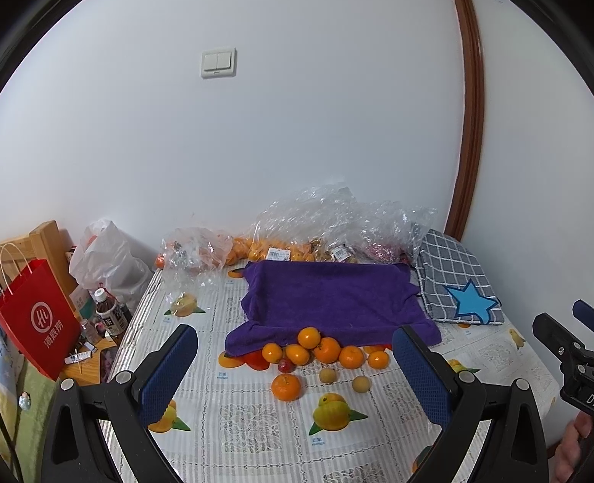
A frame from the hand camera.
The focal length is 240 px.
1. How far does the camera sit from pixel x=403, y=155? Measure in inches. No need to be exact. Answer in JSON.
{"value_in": 25}
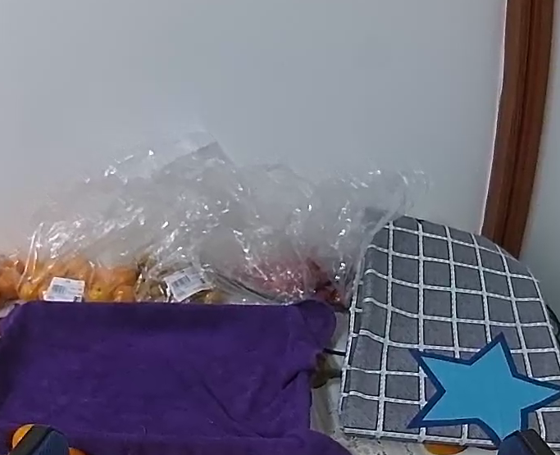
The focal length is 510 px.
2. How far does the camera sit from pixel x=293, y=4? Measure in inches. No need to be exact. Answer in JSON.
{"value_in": 25}
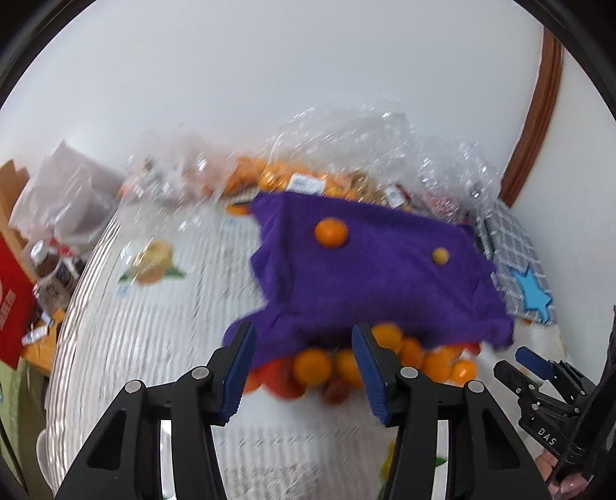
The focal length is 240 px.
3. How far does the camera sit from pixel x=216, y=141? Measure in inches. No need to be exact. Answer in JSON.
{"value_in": 15}
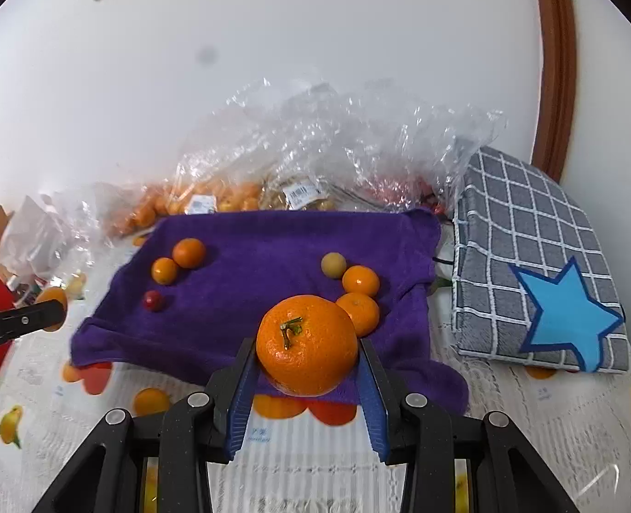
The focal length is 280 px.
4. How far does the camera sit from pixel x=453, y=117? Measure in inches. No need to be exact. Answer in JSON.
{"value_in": 12}
